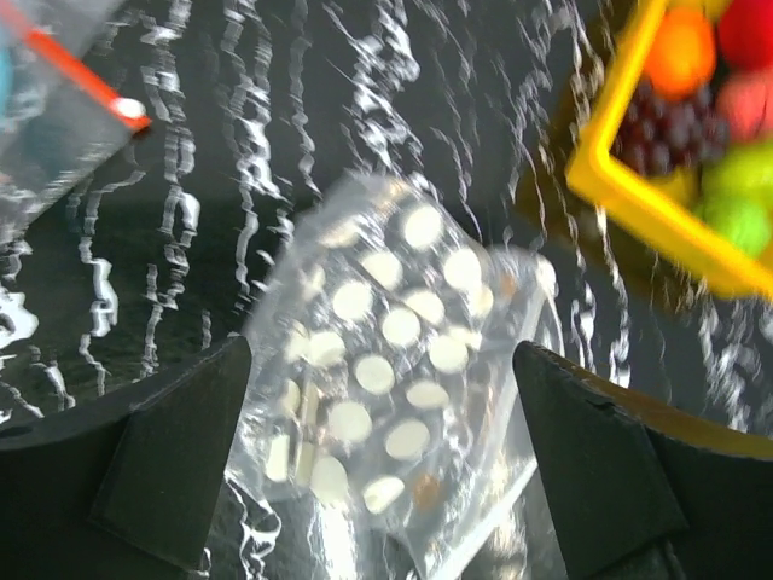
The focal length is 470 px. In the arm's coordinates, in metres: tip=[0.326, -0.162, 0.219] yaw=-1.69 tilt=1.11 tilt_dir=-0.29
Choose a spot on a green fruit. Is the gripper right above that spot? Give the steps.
Green fruit: at (739, 220)
Going straight down, the gripper lands at: (297, 377)
Gap right in the image ≈ 0.383 m
Gap up in the image ≈ 0.145 m
Image right, in the arm's axes = (cos(yaw), sin(yaw)) = (cos(-1.69), sin(-1.69)) = (-0.119, -0.993)
Image up, in the arm's axes = (-sin(yaw), cos(yaw)) = (0.993, -0.119)
Move = gap right × image right + gap up × image up = 0.383 × (-0.119, -0.993) + 0.145 × (0.993, -0.119) = (0.098, -0.398) m
Target = tip + move = (0.326, -0.162) + (0.098, -0.398) = (0.424, -0.560) m
Distance to move = √(0.098² + (-0.398)²) = 0.410 m
Lined up (within 0.02 m)? 0.410 ≥ 0.02, so no
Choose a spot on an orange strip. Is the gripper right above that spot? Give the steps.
Orange strip: at (39, 41)
Going straight down, the gripper lands at: (297, 377)
Gap right in the image ≈ -0.187 m
Gap up in the image ≈ 0.224 m
Image right, in the arm's axes = (cos(yaw), sin(yaw)) = (cos(-1.69), sin(-1.69)) = (-0.119, -0.993)
Image up, in the arm's axes = (-sin(yaw), cos(yaw)) = (0.993, -0.119)
Move = gap right × image right + gap up × image up = -0.187 × (-0.119, -0.993) + 0.224 × (0.993, -0.119) = (0.245, 0.159) m
Target = tip + move = (0.326, -0.162) + (0.245, 0.159) = (0.571, -0.003) m
Distance to move = √(0.245² + 0.159²) = 0.292 m
Lined up (within 0.02 m)? 0.292 ≥ 0.02, so no
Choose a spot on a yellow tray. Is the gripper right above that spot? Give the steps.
Yellow tray: at (647, 208)
Going straight down, the gripper lands at: (297, 377)
Gap right in the image ≈ 0.285 m
Gap up in the image ≈ 0.146 m
Image right, in the arm's axes = (cos(yaw), sin(yaw)) = (cos(-1.69), sin(-1.69)) = (-0.119, -0.993)
Image up, in the arm's axes = (-sin(yaw), cos(yaw)) = (0.993, -0.119)
Move = gap right × image right + gap up × image up = 0.285 × (-0.119, -0.993) + 0.146 × (0.993, -0.119) = (0.111, -0.300) m
Target = tip + move = (0.326, -0.162) + (0.111, -0.300) = (0.437, -0.462) m
Distance to move = √(0.111² + (-0.300)²) = 0.320 m
Lined up (within 0.02 m)? 0.320 ≥ 0.02, so no
